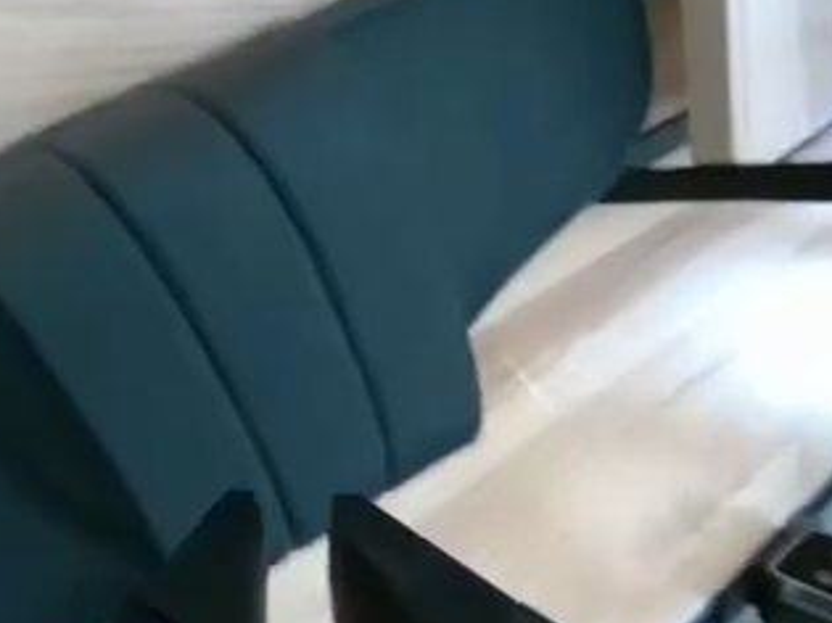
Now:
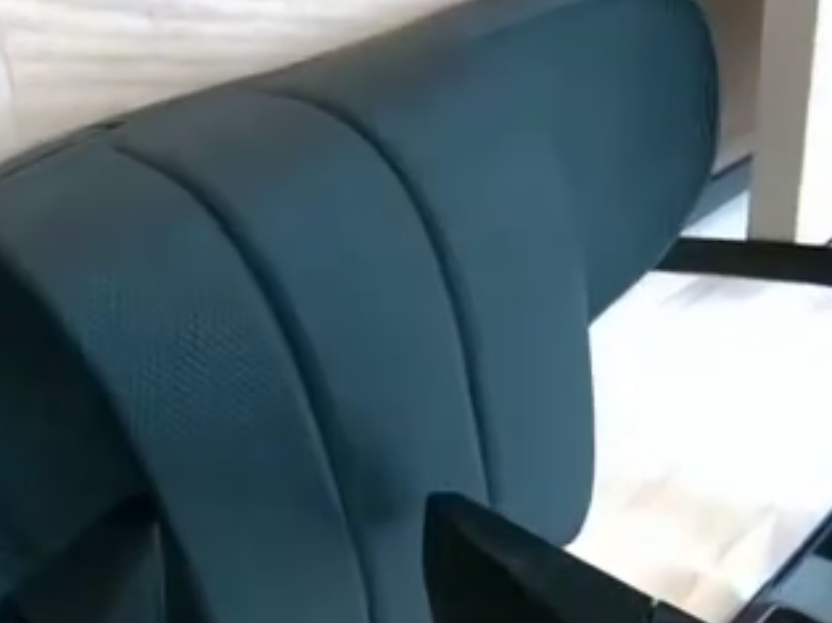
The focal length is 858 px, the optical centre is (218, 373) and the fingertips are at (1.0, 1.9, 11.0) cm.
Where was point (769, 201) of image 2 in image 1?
[707, 129]
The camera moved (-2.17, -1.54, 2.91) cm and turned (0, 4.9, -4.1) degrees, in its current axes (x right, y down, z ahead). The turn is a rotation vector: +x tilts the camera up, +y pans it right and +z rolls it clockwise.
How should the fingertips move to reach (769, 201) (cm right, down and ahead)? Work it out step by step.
Match in image 1: (707, 129)
Lens distortion: small
Without the rotation = (707, 129) rotated by (0, -4.9, 4.1) degrees = (629, 171)
Disparity in x = 629 - 769 = -140 px
Pixels from centre = 629 - 218 = 411 px
Depth = (focal length * move right - pixels from centre * move ahead) / disparity = (858 * (-2.17) - 411 * 2.91) / (-140) = (-1861.86 - 1196.01) / (-140) = -3057.87 / (-140) = 21.8 cm
Right of the camera ≈ 14.2 cm
Down from the camera ≈ -4.4 cm
From the fingertips = (right, down, depth) - fingertips = (14.2, -4.4, 21.8) - (1.0, 1.9, 11.0) = (13.2, -6.3, 10.8) cm
Between the fingers? no
